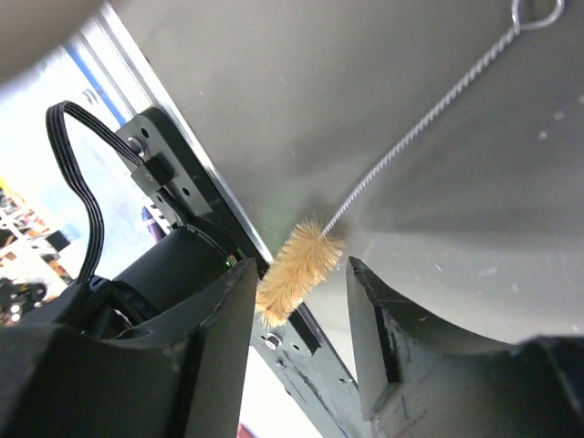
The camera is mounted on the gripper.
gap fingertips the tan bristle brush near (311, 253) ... 2.6 cm.
